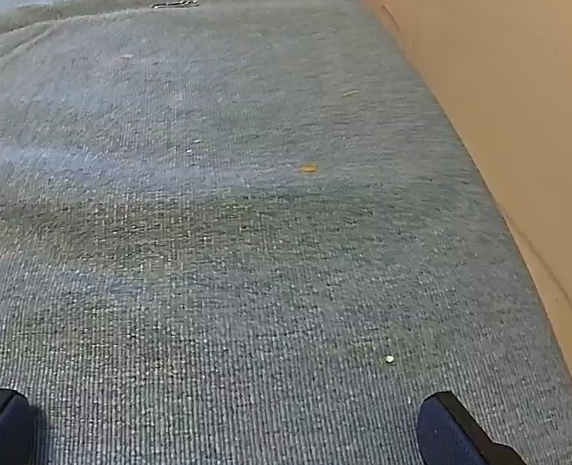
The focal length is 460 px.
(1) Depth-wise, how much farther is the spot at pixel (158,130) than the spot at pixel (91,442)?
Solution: 6.2 centimeters
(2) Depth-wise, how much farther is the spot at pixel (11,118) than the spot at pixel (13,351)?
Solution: 5.2 centimeters
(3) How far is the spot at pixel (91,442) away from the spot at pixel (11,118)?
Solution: 12.3 centimeters
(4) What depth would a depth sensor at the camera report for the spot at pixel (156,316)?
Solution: 10.5 centimeters
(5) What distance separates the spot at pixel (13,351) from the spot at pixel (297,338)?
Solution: 6.9 centimeters
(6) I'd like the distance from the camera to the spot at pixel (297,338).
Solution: 10.6 centimeters
